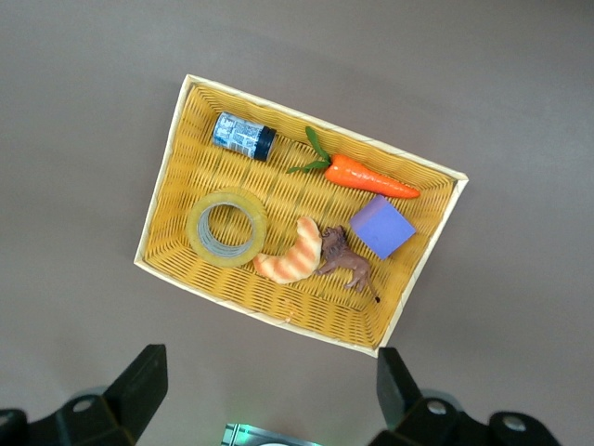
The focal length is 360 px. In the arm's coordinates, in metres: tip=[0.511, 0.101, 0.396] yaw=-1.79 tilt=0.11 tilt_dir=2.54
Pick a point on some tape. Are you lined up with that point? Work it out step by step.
Tape: at (219, 255)
Where the gripper would land: (300, 207)
Offset right in the picture ≈ -0.116 m
Offset up in the picture ≈ -0.061 m
Picture right, in the arm's axes = (cos(yaw), sin(yaw)) = (cos(-1.79), sin(-1.79)) = (-0.217, -0.976)
Picture up, in the arm's axes = (-sin(yaw), cos(yaw)) = (0.976, -0.217)
Move = offset right * picture right + offset up * picture up = -0.116 * (-0.217, -0.976) + (-0.061) * (0.976, -0.217) = (-0.034, 0.126) m
New position = tip + move = (0.511, 0.101) + (-0.034, 0.126) = (0.477, 0.227) m
Length of the move = sqrt((-0.034)^2 + 0.126^2) = 0.131 m
Lined up (within 0.02 m)? 0.131 >= 0.02, so no
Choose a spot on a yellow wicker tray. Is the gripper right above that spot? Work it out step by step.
Yellow wicker tray: at (314, 307)
Where the gripper would land: (300, 207)
Offset right in the picture ≈ 0.021 m
Offset up in the picture ≈ -0.154 m
Picture right, in the arm's axes = (cos(yaw), sin(yaw)) = (cos(-1.79), sin(-1.79)) = (-0.217, -0.976)
Picture up, in the arm's axes = (-sin(yaw), cos(yaw)) = (0.976, -0.217)
Move = offset right * picture right + offset up * picture up = 0.021 * (-0.217, -0.976) + (-0.154) * (0.976, -0.217) = (-0.155, 0.013) m
New position = tip + move = (0.511, 0.101) + (-0.155, 0.013) = (0.356, 0.114) m
Length of the move = sqrt((-0.155)^2 + 0.013^2) = 0.156 m
Lined up (within 0.02 m)? 0.156 >= 0.02, so no
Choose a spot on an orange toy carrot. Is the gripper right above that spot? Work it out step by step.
Orange toy carrot: at (347, 172)
Where the gripper would land: (300, 207)
Offset right in the picture ≈ 0.068 m
Offset up in the picture ≈ 0.055 m
Picture right, in the arm's axes = (cos(yaw), sin(yaw)) = (cos(-1.79), sin(-1.79)) = (-0.217, -0.976)
Picture up, in the arm's axes = (-sin(yaw), cos(yaw)) = (0.976, -0.217)
Move = offset right * picture right + offset up * picture up = 0.068 * (-0.217, -0.976) + 0.055 * (0.976, -0.217) = (0.039, -0.078) m
New position = tip + move = (0.511, 0.101) + (0.039, -0.078) = (0.550, 0.023) m
Length of the move = sqrt(0.039^2 + (-0.078)^2) = 0.087 m
Lined up (within 0.02 m)? 0.087 >= 0.02, so no
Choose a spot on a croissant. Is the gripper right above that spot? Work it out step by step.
Croissant: at (288, 268)
Where the gripper would land: (300, 207)
Offset right in the picture ≈ -0.018 m
Offset up in the picture ≈ -0.087 m
Picture right, in the arm's axes = (cos(yaw), sin(yaw)) = (cos(-1.79), sin(-1.79)) = (-0.217, -0.976)
Picture up, in the arm's axes = (-sin(yaw), cos(yaw)) = (0.976, -0.217)
Move = offset right * picture right + offset up * picture up = -0.018 * (-0.217, -0.976) + (-0.087) * (0.976, -0.217) = (-0.081, 0.036) m
New position = tip + move = (0.511, 0.101) + (-0.081, 0.036) = (0.430, 0.137) m
Length of the move = sqrt((-0.081)^2 + 0.036^2) = 0.089 m
Lined up (within 0.02 m)? 0.089 >= 0.02, so no
